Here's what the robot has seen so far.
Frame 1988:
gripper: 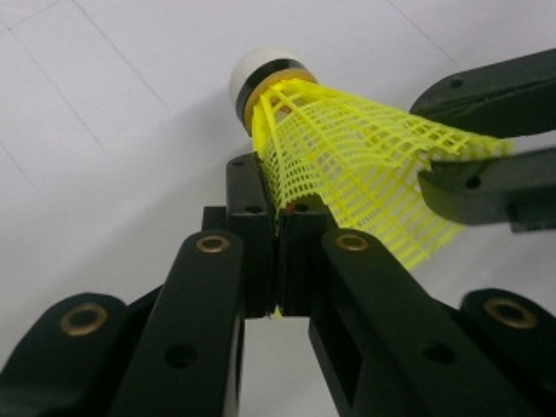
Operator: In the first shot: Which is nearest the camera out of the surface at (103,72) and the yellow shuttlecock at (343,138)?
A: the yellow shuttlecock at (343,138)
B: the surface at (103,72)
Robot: A
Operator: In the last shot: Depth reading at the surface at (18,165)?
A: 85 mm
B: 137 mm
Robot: B
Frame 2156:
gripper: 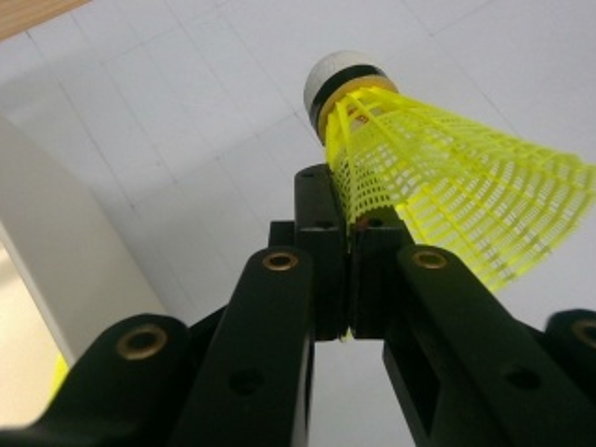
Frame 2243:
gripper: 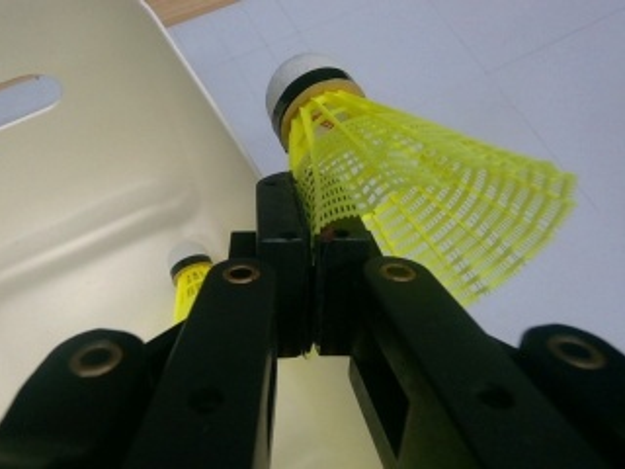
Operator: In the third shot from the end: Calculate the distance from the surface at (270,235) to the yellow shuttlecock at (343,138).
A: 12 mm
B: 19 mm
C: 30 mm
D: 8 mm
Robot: C
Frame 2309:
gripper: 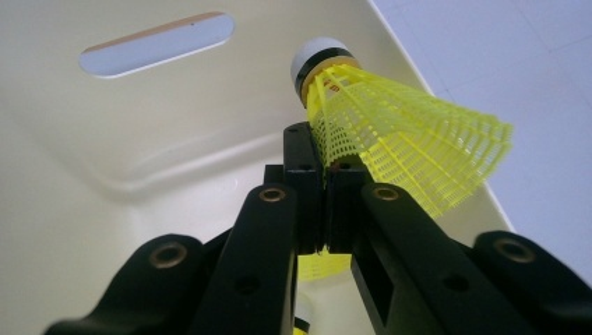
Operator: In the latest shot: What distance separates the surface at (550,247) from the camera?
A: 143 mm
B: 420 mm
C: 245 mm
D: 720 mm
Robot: C
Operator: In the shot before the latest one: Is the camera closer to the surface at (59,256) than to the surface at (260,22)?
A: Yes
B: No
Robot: A
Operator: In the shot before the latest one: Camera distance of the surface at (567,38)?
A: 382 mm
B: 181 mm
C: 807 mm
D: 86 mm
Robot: A
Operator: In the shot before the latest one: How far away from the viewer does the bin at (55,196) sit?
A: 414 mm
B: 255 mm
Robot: B
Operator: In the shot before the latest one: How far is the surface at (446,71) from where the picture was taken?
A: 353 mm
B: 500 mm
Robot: A
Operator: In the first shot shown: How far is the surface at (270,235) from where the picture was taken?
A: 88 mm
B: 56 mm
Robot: A
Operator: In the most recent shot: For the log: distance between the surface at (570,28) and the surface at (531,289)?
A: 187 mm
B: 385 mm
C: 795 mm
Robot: B
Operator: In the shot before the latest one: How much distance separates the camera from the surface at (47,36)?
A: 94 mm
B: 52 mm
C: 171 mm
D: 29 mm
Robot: C
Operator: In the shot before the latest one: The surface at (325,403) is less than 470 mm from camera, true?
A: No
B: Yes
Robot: B
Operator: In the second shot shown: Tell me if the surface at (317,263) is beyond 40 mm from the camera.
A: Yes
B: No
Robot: A
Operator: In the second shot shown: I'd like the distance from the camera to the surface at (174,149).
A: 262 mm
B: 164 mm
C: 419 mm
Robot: A
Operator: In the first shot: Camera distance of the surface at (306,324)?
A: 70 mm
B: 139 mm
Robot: B
